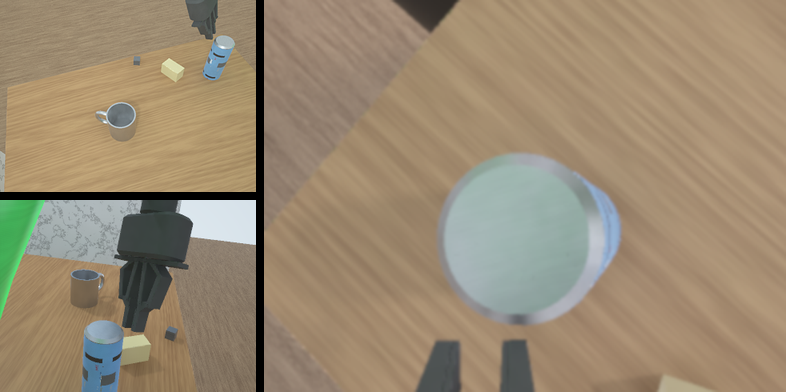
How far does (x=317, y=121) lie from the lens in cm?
119.2

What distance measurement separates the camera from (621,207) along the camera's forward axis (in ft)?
0.945

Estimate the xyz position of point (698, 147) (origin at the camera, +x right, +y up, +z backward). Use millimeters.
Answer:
(91, 25, -281)

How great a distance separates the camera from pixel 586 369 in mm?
289

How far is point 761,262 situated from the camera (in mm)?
272

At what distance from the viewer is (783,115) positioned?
27.2cm

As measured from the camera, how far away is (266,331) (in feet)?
3.925

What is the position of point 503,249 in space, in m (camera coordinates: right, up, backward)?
(-0.006, -0.016, -0.163)

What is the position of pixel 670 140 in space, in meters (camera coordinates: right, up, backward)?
(0.078, 0.029, -0.284)

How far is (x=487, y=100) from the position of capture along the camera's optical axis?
30.7 cm

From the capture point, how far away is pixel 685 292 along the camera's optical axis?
0.916ft

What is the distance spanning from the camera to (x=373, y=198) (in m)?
0.319

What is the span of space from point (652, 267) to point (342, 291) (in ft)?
0.588
